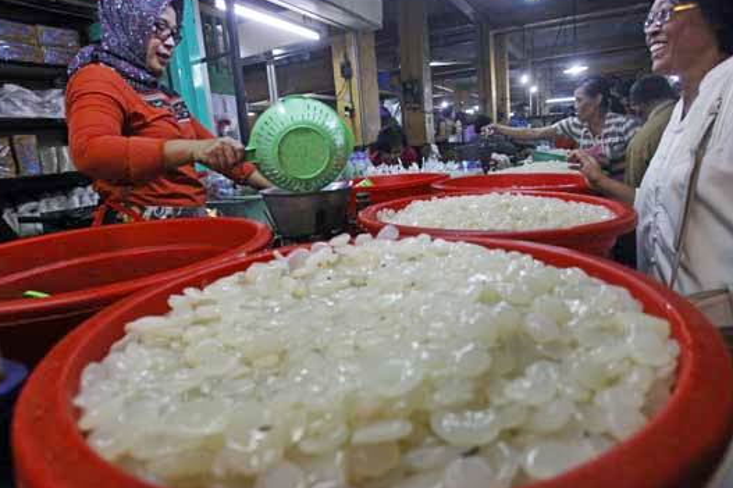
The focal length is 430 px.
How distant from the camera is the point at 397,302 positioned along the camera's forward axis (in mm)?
689

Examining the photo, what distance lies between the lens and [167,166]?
144 centimetres

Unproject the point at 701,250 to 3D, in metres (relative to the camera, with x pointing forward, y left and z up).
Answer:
(1.27, -0.99, -0.02)

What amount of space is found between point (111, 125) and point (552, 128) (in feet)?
15.8

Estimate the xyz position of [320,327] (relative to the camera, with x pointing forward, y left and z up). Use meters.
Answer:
(0.65, 0.07, -0.12)

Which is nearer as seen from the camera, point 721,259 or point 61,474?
point 61,474

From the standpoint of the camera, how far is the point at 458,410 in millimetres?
467

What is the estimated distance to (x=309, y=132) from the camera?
135cm

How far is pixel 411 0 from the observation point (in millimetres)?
6218

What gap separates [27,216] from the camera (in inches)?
136

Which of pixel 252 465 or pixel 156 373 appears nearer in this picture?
pixel 252 465

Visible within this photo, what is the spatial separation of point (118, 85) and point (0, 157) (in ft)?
9.17

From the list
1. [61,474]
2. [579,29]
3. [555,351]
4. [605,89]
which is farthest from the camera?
[579,29]

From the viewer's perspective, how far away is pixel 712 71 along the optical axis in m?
1.34

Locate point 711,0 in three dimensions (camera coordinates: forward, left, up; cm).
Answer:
(137, -112, 79)

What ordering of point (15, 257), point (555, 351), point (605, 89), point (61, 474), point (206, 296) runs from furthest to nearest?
point (605, 89), point (15, 257), point (206, 296), point (555, 351), point (61, 474)

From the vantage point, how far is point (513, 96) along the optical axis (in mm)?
20655

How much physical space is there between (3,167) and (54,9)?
1.51 meters

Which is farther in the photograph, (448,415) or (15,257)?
(15,257)

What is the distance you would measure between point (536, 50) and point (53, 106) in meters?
14.7

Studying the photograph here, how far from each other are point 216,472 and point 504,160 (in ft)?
12.9

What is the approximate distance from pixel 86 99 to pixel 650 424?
1745 millimetres

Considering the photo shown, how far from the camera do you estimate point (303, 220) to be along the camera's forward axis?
1.31 meters
